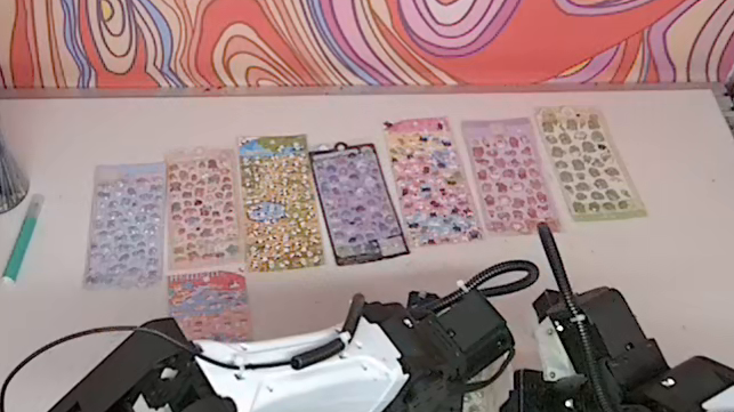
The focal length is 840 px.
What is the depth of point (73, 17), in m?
1.166
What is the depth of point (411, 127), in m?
1.189
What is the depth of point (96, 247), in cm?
105.7
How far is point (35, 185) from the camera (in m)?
1.126
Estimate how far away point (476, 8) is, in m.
1.165
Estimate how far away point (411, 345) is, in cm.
65.0
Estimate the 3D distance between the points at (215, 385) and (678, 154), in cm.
87.5
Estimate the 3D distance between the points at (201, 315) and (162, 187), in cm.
20.5
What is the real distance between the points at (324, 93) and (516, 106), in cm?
28.2
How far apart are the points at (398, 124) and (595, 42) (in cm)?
31.2
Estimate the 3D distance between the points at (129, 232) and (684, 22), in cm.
82.1
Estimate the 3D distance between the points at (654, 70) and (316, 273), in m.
0.622
